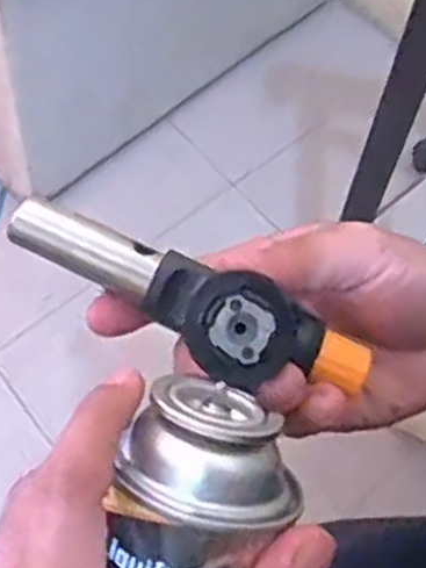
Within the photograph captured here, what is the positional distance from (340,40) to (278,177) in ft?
1.12

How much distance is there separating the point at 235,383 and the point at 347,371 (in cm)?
4.4

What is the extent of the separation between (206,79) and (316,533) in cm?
146.1

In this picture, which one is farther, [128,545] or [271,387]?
[271,387]

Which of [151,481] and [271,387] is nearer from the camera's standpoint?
[151,481]

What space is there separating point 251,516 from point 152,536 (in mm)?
29

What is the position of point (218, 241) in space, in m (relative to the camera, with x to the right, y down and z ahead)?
(0.011, -0.091, 1.745)

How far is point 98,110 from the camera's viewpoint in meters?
1.54

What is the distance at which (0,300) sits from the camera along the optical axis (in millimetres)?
1558

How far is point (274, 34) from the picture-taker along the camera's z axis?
1672 mm

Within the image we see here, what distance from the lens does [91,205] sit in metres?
1.62

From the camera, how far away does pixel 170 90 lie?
1617 mm

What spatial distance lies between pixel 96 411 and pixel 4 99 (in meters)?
1.23

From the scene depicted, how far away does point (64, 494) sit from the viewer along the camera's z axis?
244 millimetres

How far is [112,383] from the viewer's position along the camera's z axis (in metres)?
0.27

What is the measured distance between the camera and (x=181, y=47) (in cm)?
157.5

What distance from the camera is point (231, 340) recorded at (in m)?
0.29

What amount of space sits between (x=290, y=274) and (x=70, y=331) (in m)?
1.28

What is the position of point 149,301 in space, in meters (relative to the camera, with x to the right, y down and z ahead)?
(-0.024, 0.006, 0.325)

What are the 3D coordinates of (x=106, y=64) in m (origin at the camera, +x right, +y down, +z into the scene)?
(-0.198, -0.404, 1.508)
